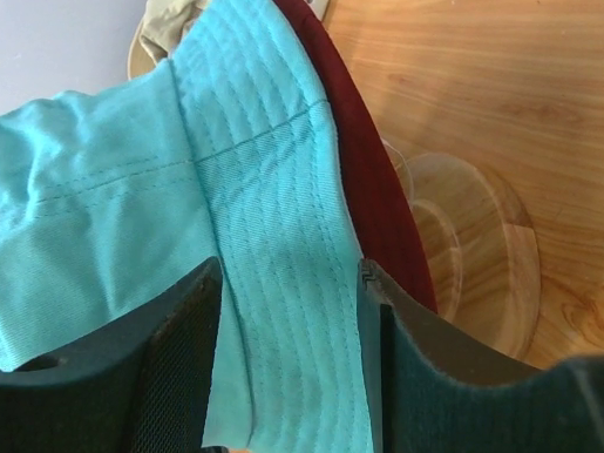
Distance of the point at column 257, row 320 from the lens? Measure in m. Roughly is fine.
0.17 meters

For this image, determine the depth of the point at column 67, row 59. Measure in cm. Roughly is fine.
75 centimeters

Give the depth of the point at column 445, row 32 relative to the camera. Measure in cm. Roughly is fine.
34 centimeters

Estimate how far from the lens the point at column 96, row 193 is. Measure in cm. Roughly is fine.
17 centimeters

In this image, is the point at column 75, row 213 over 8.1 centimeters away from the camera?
yes

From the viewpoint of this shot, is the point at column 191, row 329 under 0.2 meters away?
yes

